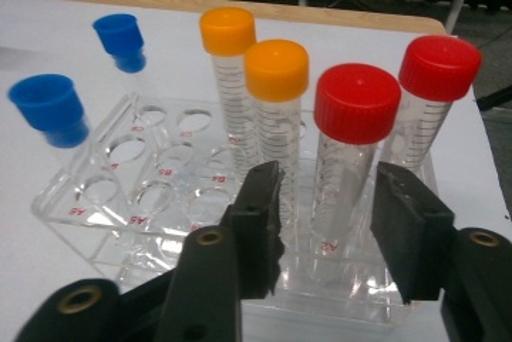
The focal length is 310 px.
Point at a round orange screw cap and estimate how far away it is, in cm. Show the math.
Position in the image: (278, 60)
Edge pixels: (245, 71), (307, 71)
Apparent span = 307 - 245 = 62 px
Physical span ≈ 1.9 cm
Depth = focal length × physical span / apparent span = 310 × 1.9 / 62 = 9.5 cm
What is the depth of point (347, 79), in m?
0.078
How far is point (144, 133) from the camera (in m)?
0.147
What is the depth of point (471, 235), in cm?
6.7
